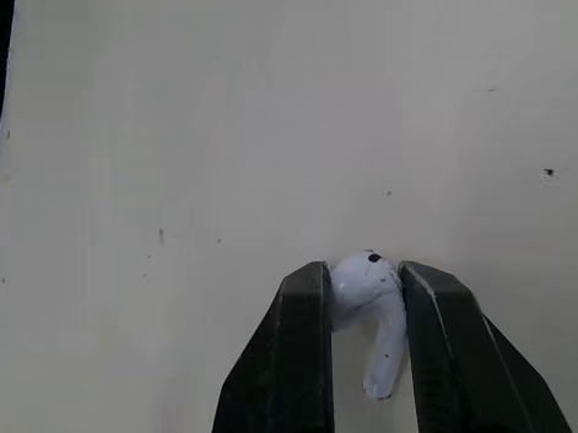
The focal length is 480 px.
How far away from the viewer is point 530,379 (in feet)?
0.207

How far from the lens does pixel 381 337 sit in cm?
9.5

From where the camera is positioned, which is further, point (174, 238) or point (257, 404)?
point (174, 238)

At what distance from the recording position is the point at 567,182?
9.4 cm

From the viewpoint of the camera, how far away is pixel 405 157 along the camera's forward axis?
103mm

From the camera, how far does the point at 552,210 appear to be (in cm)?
9.4

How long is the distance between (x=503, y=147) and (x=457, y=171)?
1.1 centimetres

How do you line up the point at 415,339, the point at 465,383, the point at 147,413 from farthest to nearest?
1. the point at 147,413
2. the point at 415,339
3. the point at 465,383

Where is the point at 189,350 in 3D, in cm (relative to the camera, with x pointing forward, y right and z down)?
(11.5, -2.3, 3.2)

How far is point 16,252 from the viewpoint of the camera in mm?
134

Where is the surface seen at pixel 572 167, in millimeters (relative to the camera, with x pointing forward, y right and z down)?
(94, 58, -10)

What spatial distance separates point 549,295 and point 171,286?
85 mm

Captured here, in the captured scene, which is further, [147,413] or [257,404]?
[147,413]

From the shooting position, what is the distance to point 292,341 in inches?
2.77

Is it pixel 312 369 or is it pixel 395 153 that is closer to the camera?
pixel 312 369

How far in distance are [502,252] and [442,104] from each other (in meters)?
0.034

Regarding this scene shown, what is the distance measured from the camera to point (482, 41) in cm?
10.1

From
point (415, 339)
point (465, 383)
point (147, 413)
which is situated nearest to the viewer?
point (465, 383)

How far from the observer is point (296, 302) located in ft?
0.255

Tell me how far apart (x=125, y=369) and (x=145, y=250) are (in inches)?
1.17

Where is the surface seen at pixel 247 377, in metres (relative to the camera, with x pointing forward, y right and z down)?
(0.067, -0.006, 0.023)

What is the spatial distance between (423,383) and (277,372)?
0.027 m

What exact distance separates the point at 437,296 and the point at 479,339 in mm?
11
